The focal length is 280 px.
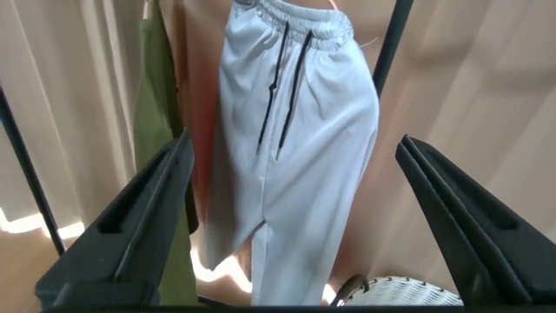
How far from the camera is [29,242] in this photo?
42.24 inches

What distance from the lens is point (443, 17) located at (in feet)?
1.84

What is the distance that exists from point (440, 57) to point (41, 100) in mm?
1004

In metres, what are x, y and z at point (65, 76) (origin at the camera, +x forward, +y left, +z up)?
(0.667, 0.505, 0.194)

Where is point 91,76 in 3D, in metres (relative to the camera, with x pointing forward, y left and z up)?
(0.647, 0.429, 0.187)

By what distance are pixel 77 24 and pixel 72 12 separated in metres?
0.02

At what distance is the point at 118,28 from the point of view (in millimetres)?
561

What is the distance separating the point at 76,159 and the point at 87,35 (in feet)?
1.44

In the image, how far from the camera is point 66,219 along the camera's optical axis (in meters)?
1.05

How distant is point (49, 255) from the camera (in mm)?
1047

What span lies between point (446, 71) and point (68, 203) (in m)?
1.25

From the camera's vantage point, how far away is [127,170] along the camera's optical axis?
33.54 inches

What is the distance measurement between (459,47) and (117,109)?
2.659ft

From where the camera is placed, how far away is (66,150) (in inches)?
33.45

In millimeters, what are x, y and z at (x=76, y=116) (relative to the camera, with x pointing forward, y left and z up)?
(744, 536, 109)

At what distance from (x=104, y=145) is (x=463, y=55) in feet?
3.08

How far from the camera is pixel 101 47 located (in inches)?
24.08

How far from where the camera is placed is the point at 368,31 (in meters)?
0.57
